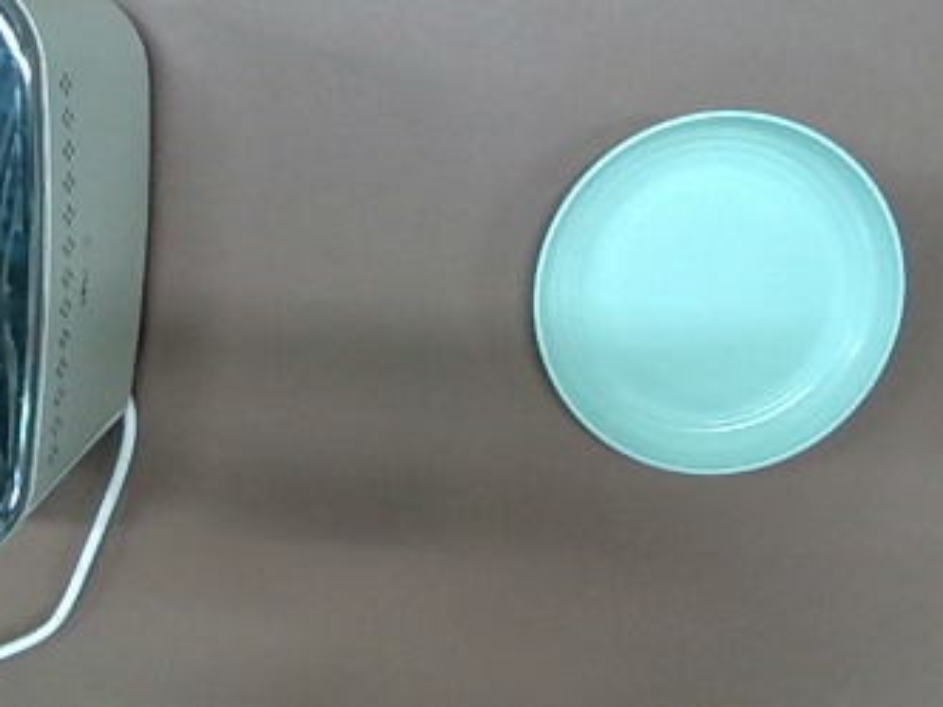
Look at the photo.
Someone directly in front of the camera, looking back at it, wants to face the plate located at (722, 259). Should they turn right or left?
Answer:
Left.
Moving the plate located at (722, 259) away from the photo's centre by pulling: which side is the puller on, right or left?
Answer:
Right.
